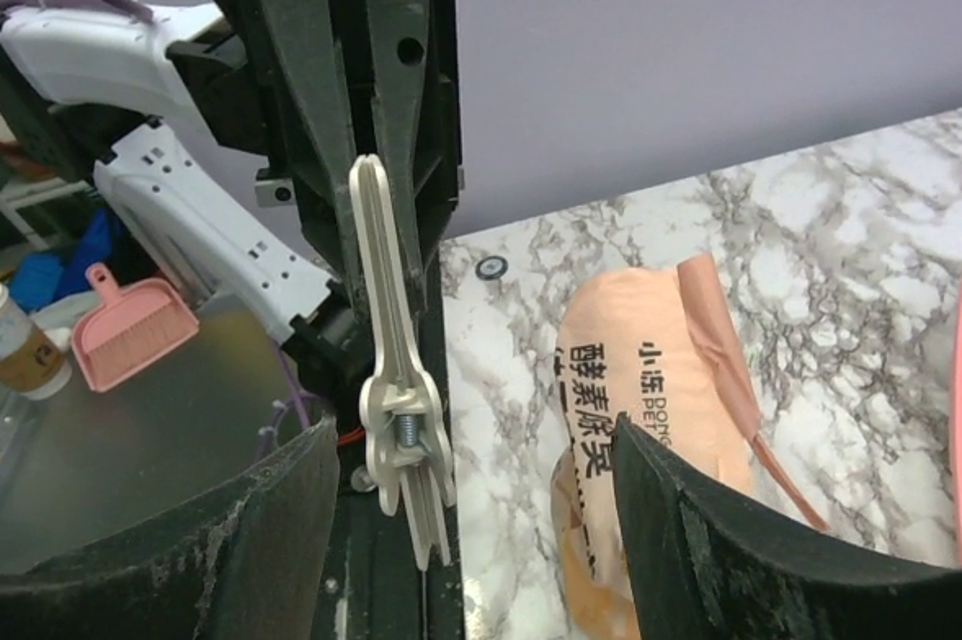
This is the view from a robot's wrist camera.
Operator: Along the gripper's forward direction, how far do the fingertips have left to the bag at column 650, row 351 in inches?
Robot: 6.8 inches
Operator: What's the sideways correction so the jaws line up with the bag at column 650, row 351 in inches?
Robot: Right: 3.9 inches
